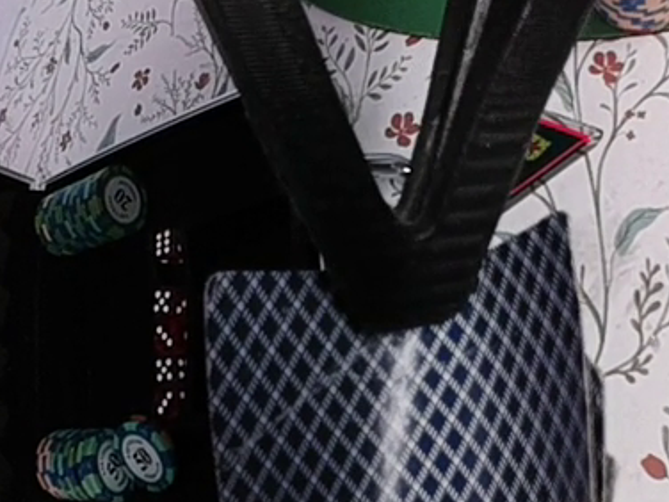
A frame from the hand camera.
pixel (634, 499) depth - 19cm
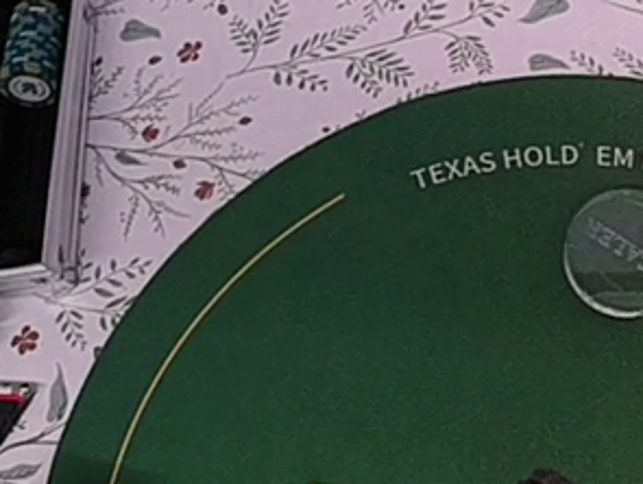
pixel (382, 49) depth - 41cm
